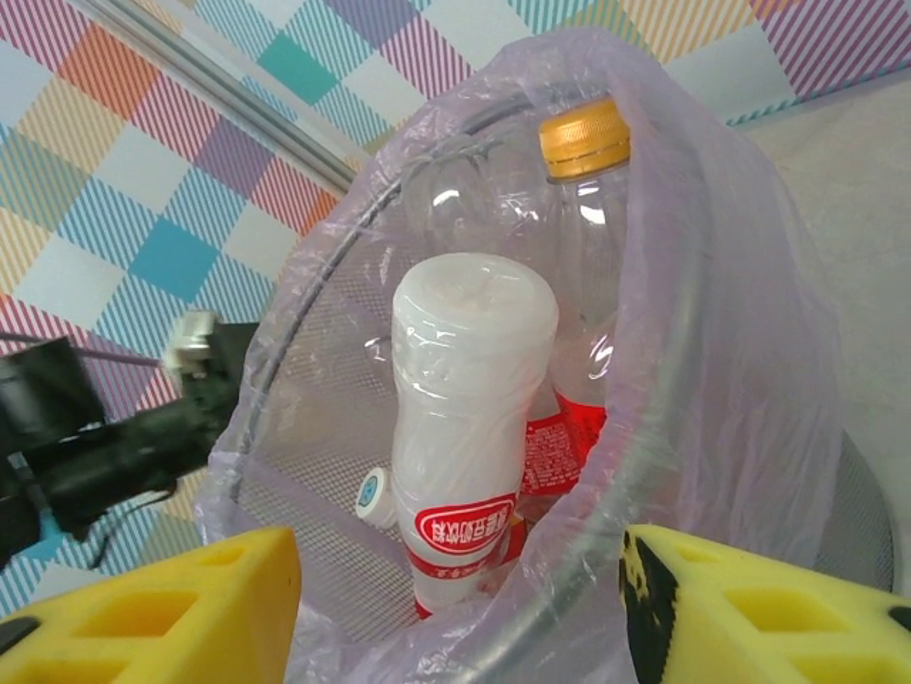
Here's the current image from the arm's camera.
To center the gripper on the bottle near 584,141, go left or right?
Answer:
Right.
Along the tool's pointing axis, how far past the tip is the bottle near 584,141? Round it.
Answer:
Around 4 in.
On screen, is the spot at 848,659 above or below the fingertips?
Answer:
Below.
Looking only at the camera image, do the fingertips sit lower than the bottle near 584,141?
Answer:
Yes.
